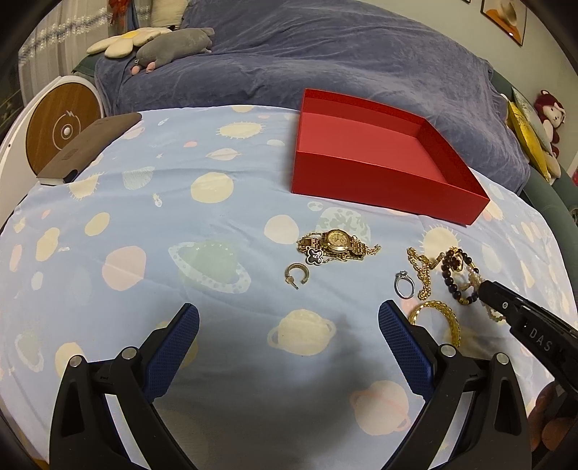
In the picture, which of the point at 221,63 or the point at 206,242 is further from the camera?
the point at 221,63

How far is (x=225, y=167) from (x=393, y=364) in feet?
0.813

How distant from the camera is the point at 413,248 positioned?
0.641 feet

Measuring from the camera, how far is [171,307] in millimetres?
140

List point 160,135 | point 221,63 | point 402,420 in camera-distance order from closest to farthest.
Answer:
1. point 402,420
2. point 160,135
3. point 221,63

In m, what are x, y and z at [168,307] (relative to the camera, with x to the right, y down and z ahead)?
(-0.088, 0.046, 0.139)

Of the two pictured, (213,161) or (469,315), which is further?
(213,161)

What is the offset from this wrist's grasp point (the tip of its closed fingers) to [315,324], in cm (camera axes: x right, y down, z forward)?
(1.8, 2.1, 1.6)

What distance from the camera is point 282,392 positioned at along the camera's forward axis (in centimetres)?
11.7

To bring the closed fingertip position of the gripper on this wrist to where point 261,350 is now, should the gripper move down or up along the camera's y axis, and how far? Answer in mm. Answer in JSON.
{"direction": "down", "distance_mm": 34}

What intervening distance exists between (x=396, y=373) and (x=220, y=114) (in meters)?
0.411

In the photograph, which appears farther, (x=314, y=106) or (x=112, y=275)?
(x=314, y=106)

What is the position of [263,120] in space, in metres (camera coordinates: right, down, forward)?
(-0.043, -0.198, 0.323)

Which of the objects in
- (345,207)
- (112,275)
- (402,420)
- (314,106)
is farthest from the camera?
(314,106)

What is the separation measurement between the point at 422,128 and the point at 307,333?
16.71 inches

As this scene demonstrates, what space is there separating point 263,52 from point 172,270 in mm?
1159

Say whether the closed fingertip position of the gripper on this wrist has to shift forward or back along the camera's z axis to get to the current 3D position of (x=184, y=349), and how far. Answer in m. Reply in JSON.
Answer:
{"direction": "back", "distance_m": 0.043}

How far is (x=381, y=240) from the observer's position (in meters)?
0.197

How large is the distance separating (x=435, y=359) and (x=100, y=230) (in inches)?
10.78

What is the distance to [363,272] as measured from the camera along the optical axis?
0.579ft

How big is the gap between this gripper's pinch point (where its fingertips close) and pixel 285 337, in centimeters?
2.9

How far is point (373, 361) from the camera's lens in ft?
0.435

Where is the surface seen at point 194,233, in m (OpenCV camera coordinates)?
(-0.082, -0.008, 0.179)

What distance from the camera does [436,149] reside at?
30.3cm

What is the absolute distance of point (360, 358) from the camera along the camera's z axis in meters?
0.133

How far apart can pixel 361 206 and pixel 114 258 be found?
243mm

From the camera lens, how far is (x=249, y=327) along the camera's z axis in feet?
0.459
